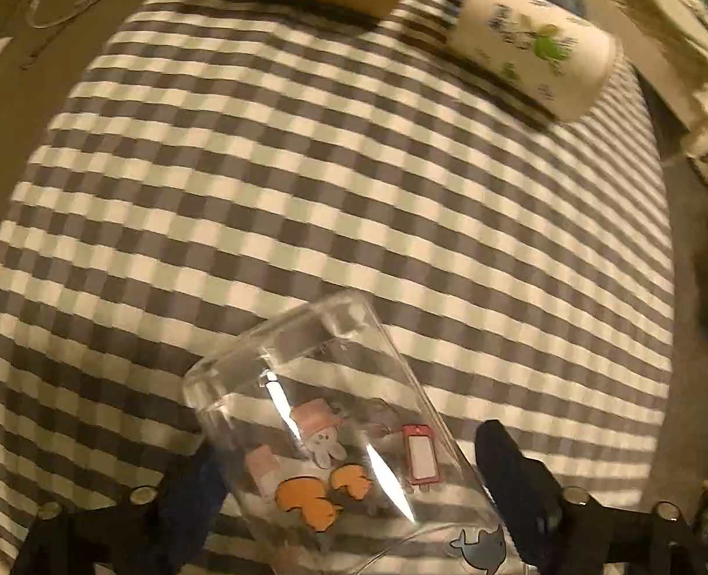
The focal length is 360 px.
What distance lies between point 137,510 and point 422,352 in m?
0.113

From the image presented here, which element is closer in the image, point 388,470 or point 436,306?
point 388,470

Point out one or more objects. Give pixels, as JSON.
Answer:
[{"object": "clear cup", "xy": [349, 466]}]

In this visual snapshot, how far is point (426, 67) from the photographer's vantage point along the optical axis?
16.4 centimetres

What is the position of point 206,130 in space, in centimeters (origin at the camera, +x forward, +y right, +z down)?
(13.0, -6.1, -6.7)

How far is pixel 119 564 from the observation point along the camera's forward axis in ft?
0.139

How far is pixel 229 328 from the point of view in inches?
4.77

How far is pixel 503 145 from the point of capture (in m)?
0.166

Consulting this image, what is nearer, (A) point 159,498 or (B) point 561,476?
(A) point 159,498

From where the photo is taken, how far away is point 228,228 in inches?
4.99

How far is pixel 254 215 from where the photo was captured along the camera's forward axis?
0.130 meters

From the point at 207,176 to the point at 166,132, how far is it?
0.103 ft

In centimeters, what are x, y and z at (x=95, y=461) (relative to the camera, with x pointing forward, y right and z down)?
(9.8, -10.0, 6.3)

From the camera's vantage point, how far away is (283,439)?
8.3cm

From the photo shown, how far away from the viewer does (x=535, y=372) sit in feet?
0.485

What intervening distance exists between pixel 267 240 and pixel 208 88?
0.266 feet

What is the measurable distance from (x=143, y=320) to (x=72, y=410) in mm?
49

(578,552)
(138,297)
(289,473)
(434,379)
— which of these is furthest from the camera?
(434,379)
